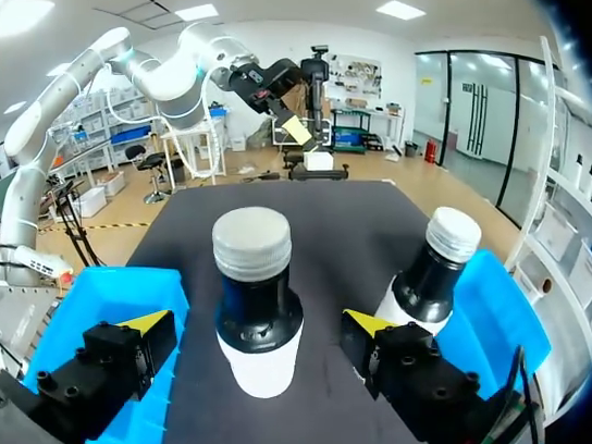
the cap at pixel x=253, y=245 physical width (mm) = 36
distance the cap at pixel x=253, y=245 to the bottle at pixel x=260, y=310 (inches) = 1.6
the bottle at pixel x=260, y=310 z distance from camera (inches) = 4.7
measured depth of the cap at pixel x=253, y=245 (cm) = 9.9
